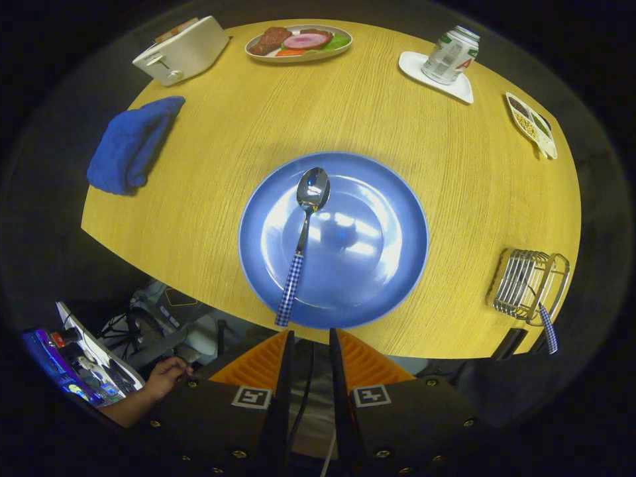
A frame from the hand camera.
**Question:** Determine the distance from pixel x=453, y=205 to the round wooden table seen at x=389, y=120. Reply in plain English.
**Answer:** Looks like 154mm.

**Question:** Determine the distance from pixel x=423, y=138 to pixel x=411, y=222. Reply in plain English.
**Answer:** Looks like 141mm.

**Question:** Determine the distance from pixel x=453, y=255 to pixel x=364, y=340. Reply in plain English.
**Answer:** Looks like 171mm.

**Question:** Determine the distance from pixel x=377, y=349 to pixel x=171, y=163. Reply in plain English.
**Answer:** Looks like 437mm.

